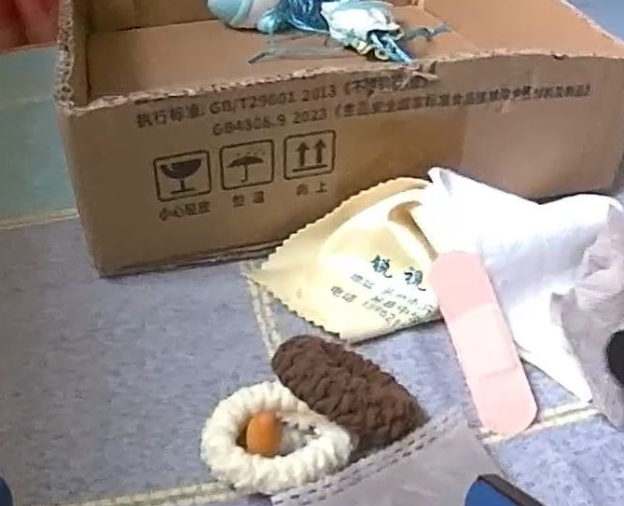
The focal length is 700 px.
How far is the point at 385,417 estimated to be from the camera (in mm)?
200

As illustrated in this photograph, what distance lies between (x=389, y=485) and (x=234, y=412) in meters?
0.051

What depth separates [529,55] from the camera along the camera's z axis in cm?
26.0

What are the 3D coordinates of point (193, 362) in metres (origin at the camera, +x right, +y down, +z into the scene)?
(-0.041, 0.038, 0.235)

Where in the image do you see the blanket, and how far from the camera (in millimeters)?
[24, 362], 229 millimeters

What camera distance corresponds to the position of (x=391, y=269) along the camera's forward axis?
25.9 cm

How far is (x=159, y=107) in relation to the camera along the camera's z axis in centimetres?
22.5

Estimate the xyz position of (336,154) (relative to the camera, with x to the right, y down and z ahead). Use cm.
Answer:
(0.9, -3.7, 26.2)

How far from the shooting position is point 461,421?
207 mm

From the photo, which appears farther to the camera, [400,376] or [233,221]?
[233,221]

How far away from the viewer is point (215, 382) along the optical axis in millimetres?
229

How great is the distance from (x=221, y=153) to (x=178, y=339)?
6.8cm

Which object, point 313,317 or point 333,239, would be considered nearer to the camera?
point 313,317

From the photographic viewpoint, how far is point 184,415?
0.712ft

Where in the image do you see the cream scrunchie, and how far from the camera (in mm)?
(274, 450), 193 mm

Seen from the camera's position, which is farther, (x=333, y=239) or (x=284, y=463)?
(x=333, y=239)

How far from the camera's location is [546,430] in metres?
0.220

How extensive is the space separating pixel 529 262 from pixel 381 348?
0.064 m

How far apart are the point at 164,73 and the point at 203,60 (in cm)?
2.8
